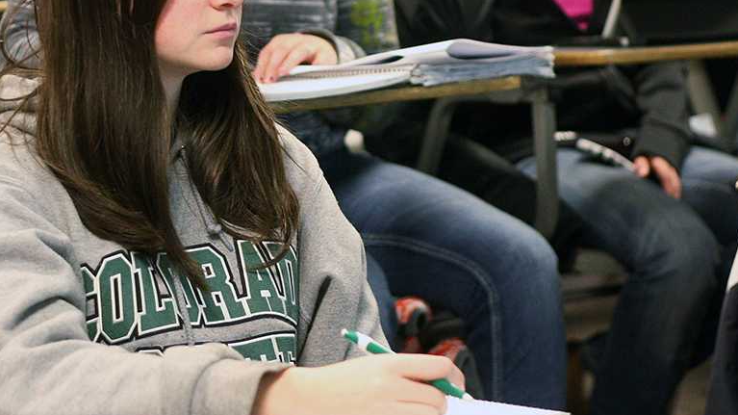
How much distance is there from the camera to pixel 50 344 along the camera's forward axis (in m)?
1.40

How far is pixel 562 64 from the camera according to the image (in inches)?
125

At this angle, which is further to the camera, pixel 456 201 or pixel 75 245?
pixel 456 201

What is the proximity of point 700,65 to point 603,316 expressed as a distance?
56cm

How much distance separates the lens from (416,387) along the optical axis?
1359mm

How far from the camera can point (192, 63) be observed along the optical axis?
63.3 inches

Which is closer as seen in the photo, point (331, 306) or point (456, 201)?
point (331, 306)

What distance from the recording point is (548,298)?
109 inches

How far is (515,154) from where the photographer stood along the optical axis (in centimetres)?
320

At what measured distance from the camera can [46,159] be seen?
1554mm

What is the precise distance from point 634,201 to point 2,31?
1.43m

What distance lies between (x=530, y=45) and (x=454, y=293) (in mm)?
669

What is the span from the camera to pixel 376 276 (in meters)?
2.61

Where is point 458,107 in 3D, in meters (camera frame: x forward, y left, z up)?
(3.23, -0.17, 0.19)

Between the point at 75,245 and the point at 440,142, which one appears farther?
the point at 440,142

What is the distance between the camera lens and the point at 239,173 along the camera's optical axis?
65.2 inches

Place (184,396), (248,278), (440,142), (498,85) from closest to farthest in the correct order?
1. (184,396)
2. (248,278)
3. (498,85)
4. (440,142)

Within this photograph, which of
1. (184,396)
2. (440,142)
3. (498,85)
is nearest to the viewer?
(184,396)

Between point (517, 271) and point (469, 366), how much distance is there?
207 millimetres

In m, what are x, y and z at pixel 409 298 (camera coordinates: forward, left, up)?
(2.92, -0.07, -0.15)

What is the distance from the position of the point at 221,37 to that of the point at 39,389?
1.31 feet

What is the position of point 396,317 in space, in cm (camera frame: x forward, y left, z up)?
(285, -5, -18)

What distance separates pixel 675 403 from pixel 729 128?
2.05 feet
